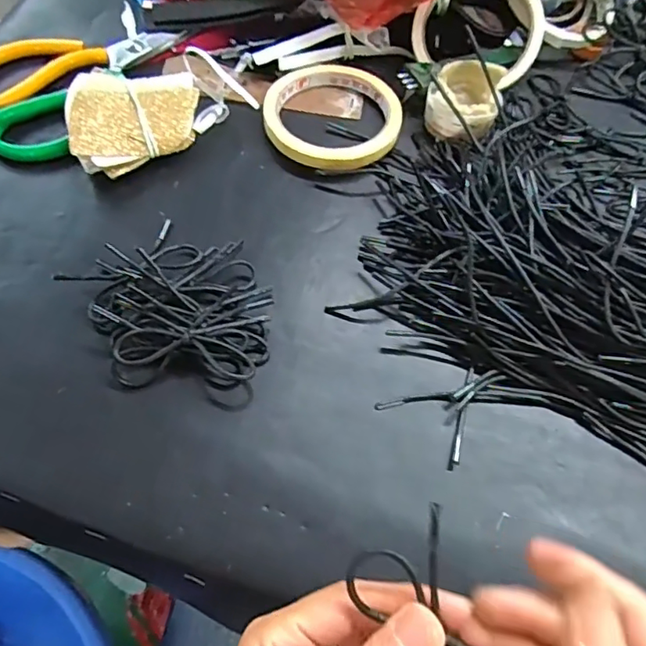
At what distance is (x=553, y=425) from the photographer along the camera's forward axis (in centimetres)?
29.6

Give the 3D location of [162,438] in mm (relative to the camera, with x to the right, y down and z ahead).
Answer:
(-84, 60, 284)

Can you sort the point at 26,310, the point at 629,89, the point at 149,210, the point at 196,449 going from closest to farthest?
the point at 196,449, the point at 26,310, the point at 149,210, the point at 629,89

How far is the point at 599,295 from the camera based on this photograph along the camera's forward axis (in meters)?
0.294

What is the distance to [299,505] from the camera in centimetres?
26.8

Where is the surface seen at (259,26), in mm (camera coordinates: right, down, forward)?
(-48, -225, 413)

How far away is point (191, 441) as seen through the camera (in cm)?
28.3

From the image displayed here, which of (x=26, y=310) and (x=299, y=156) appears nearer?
(x=26, y=310)

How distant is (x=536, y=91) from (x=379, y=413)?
286mm

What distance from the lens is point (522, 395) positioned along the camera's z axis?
0.301 metres

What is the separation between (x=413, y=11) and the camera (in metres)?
0.396

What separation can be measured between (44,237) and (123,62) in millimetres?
144

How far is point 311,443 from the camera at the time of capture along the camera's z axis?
0.926 feet

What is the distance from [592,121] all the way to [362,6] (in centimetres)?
18.2

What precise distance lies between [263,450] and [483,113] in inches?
10.14

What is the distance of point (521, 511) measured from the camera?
27.4 cm

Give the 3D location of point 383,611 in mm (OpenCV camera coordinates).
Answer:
(22, 103, 195)

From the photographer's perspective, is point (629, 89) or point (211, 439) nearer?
point (211, 439)

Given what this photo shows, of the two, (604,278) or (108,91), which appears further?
(108,91)

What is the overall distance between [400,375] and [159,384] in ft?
0.438

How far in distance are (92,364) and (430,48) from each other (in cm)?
32.7

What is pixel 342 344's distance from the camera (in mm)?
316

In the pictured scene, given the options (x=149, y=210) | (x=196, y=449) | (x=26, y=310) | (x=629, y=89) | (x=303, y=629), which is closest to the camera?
(x=303, y=629)
